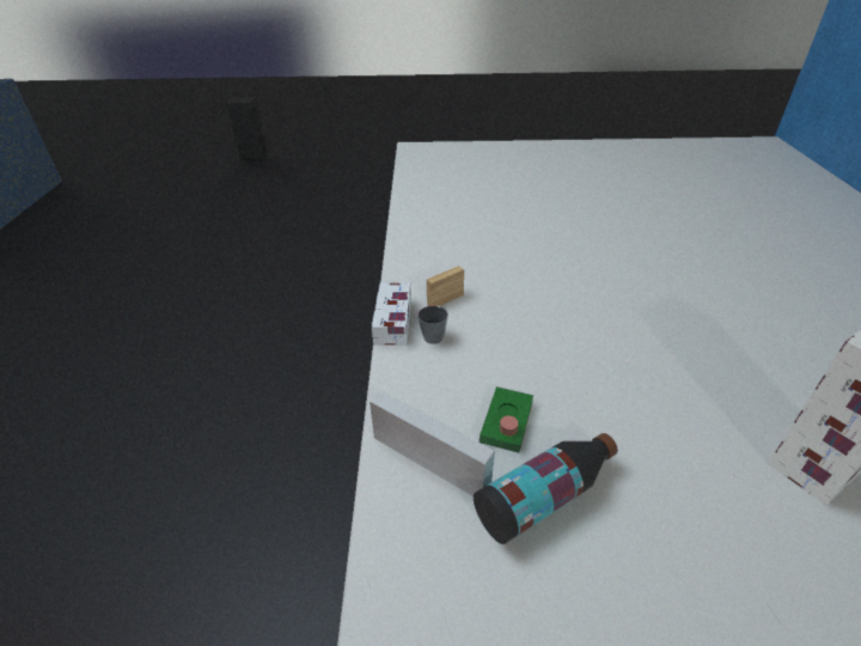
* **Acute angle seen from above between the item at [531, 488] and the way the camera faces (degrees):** 58°
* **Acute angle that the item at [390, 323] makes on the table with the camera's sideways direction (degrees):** 88°
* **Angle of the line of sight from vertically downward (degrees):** 51°
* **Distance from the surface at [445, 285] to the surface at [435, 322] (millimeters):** 79 mm
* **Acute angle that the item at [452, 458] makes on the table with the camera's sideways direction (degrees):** 35°
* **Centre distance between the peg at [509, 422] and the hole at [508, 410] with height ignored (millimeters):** 33 mm
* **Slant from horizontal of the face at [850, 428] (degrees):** 90°
